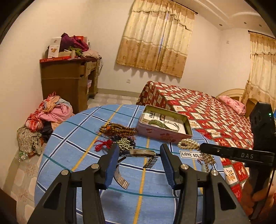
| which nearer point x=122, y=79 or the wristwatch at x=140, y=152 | wristwatch at x=140, y=152 |
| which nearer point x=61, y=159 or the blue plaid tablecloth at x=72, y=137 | point x=61, y=159 |
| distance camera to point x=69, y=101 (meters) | 1.05 |
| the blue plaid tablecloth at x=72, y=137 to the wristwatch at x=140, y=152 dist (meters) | 0.25 |
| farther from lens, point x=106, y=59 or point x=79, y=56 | point x=106, y=59 |
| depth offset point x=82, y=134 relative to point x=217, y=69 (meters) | -1.74 |
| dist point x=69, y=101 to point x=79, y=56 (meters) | 0.66 |
